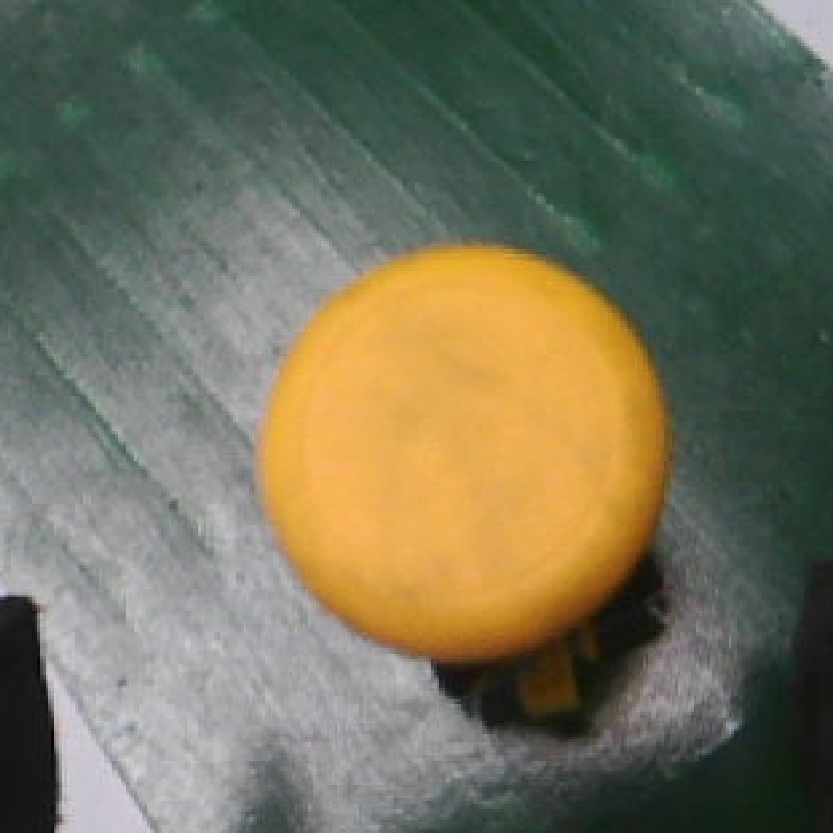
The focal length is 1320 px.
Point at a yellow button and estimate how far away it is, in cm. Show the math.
Position in the image: (462, 459)
Edges: (375, 635), (558, 268)
Size in the image = √((558 − 375)² + (635 − 268)²) = 410 px
Actual size ≈ 4.0 cm
Distance from the camera = focal length × actual size / size in the image = 1320 × 4.0 / 410 = 12.9 cm
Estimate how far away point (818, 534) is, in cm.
18.4
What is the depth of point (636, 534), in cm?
12.4
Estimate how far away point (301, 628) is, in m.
0.191
